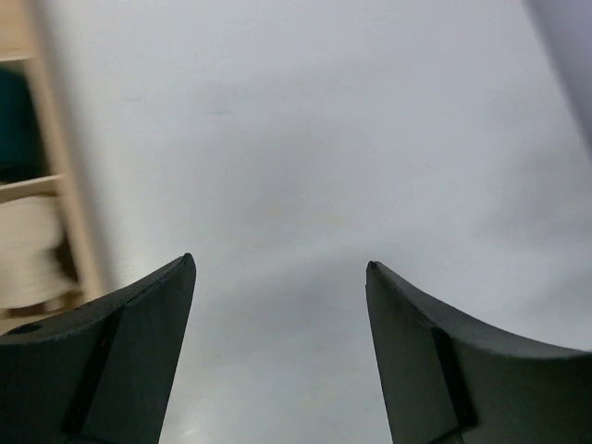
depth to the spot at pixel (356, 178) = 16.6 in
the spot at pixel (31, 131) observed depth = 11.7 in
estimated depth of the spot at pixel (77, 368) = 2.7 in
